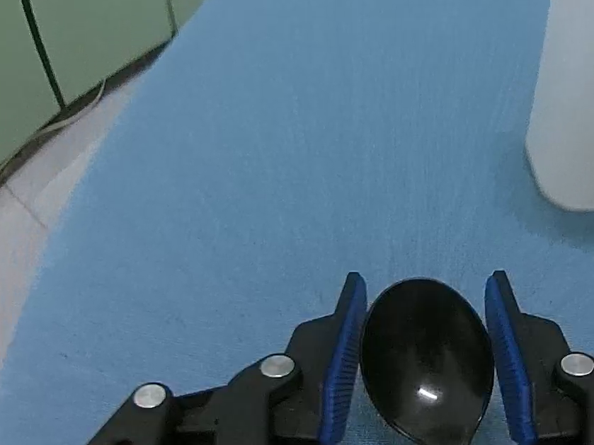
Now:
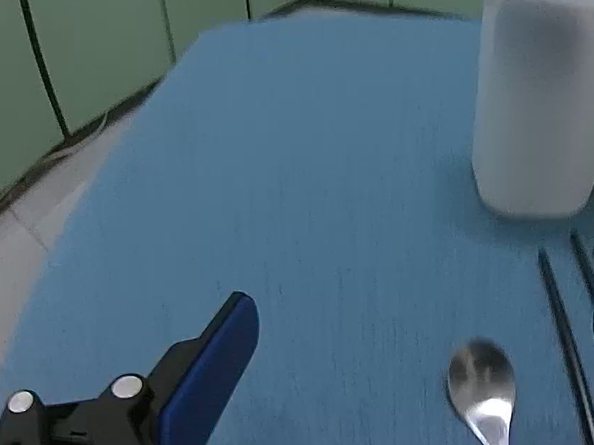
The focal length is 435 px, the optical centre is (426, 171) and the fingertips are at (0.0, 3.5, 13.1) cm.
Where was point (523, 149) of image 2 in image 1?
out of view
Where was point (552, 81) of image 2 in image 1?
out of view
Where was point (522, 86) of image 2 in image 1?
out of view
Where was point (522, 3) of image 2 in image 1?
out of view
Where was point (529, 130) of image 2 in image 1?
out of view
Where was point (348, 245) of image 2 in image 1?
[399, 236]
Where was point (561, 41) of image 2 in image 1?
out of view
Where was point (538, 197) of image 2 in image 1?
out of view
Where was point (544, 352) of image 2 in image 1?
out of view
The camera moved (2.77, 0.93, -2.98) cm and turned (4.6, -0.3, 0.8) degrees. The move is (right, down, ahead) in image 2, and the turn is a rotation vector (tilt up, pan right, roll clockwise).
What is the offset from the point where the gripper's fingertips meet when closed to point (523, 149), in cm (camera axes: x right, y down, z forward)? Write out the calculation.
Same point in image 1: out of view, so can't triangulate
Depth by eye ≈ 20.6 cm
Right of the camera = (x − centre x) × depth ÷ focal length = (523 − 426) × 20.6 ÷ 435 = 4.6 cm
Down from the camera = (y − centre y) × depth ÷ focal length = (149 − 171) × 20.6 ÷ 435 = -1.0 cm
Offset = (right, down, depth) − fingertips = (4.6, -1.0, 20.6) − (0.0, 3.5, 13.1) = (4.6, -4.5, 7.5) cm
Between the fingers? no
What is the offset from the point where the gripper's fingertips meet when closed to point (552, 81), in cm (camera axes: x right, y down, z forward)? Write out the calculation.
Same point in image 1: out of view, so can't triangulate
Depth by eye ≈ 17.9 cm
Right of the camera ≈ 5.4 cm
Down from the camera ≈ -3.9 cm
Offset = (right, down, depth) − fingertips = (5.4, -3.9, 17.9) − (0.0, 3.5, 13.1) = (5.4, -7.4, 4.8) cm
Between the fingers? no
